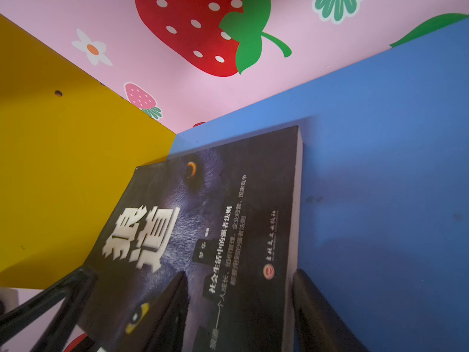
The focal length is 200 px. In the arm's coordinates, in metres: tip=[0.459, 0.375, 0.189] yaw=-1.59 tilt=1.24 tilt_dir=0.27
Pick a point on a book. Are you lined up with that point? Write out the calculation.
Book: pixel (204, 216)
Going straight down, the gripper lands at: (248, 285)
Gap right in the picture ≈ -0.034 m
Gap up in the picture ≈ 0.044 m
Picture right, in the arm's axes = (cos(yaw), sin(yaw)) = (cos(-1.59), sin(-1.59)) = (-0.019, -1.000)
Picture up, in the arm's axes = (-sin(yaw), cos(yaw)) = (1.000, -0.019)
Move = gap right · picture right + gap up · picture up = -0.034 · (-0.019, -1.000) + 0.044 · (1.000, -0.019) = (0.045, 0.033) m
New position = tip + move = (0.459, 0.375) + (0.045, 0.033) = (0.504, 0.408) m
Distance to move = √(0.045² + 0.033²) = 0.056 m
Lined up (within 0.02 m)? 0.056 ≥ 0.02, so no
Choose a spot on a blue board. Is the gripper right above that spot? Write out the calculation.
Blue board: pixel (415, 122)
Going straight down, the gripper lands at: (248, 285)
Gap right in the picture ≈ 0.093 m
Gap up in the picture ≈ 0.056 m
Picture right, in the arm's axes = (cos(yaw), sin(yaw)) = (cos(-1.59), sin(-1.59)) = (-0.019, -1.000)
Picture up, in the arm's axes = (-sin(yaw), cos(yaw)) = (1.000, -0.019)
Move = gap right · picture right + gap up · picture up = 0.093 · (-0.019, -1.000) + 0.056 · (1.000, -0.019) = (0.054, -0.094) m
New position = tip + move = (0.459, 0.375) + (0.054, -0.094) = (0.513, 0.281) m
Distance to move = √(0.054² + (-0.094)²) = 0.108 m
Lined up (within 0.02 m)? 0.108 ≥ 0.02, so no
